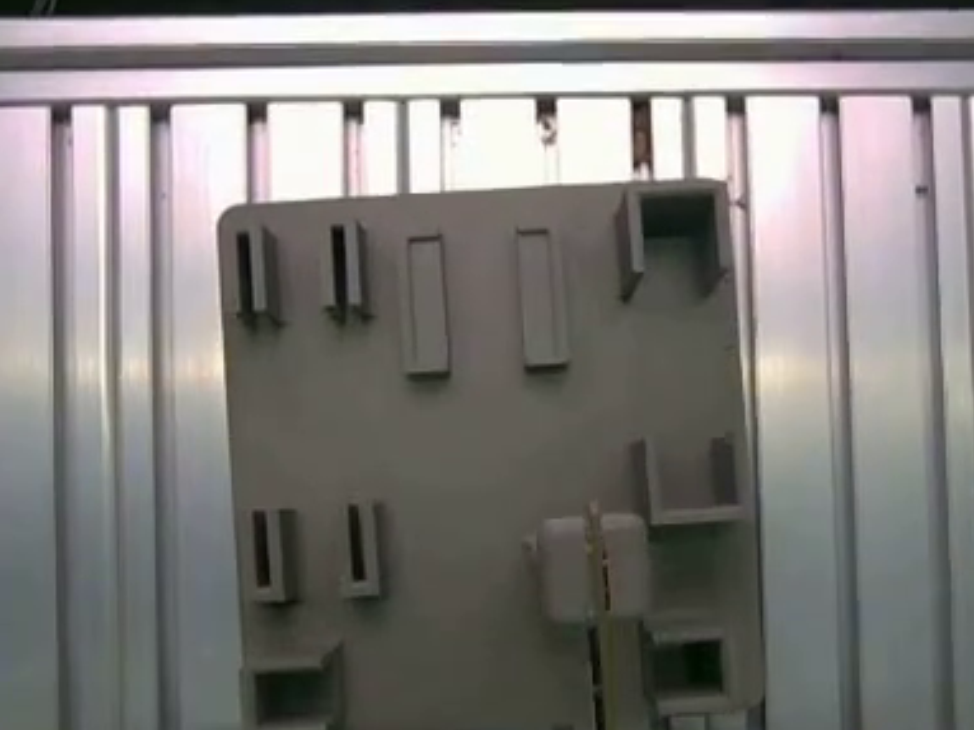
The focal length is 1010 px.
**is the grey fixture plate seen at x=456, y=365 over 12 centimeters wide**
Yep

**From the camera, how far is the grey fixture plate seen at x=456, y=365 (centimeters)?**
Its depth is about 40.6 centimeters.

